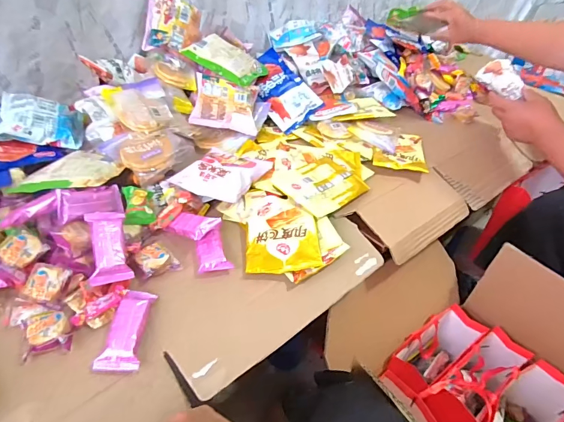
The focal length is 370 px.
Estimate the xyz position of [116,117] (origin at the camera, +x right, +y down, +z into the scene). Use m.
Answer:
(-0.265, -0.150, 0.607)

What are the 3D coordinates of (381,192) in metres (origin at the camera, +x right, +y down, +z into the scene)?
(0.174, -0.033, 0.646)

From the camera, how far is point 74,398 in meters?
0.39

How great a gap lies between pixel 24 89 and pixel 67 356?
0.51 metres

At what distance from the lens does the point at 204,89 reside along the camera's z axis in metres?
0.68

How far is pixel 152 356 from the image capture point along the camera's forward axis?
427 millimetres

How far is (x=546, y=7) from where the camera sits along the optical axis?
1.80m

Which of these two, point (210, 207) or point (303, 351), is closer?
point (210, 207)

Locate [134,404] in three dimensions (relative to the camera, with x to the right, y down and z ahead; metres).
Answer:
(-0.157, 0.206, 0.400)

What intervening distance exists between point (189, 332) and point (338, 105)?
1.781ft

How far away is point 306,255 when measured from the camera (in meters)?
0.51

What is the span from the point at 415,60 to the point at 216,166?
0.66 meters

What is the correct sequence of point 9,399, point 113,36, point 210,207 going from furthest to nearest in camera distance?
1. point 113,36
2. point 210,207
3. point 9,399

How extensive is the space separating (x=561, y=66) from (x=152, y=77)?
90.5 cm

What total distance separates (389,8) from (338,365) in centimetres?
108.1

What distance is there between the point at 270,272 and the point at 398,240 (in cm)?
23.1

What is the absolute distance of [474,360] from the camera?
65.7cm

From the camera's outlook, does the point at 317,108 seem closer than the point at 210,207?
No

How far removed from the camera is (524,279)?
656mm

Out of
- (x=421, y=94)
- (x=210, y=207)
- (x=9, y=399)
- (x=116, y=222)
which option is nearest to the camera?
(x=9, y=399)

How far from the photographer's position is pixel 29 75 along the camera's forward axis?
668 millimetres

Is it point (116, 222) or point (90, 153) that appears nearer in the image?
point (116, 222)

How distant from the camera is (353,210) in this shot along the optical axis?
24.17 inches
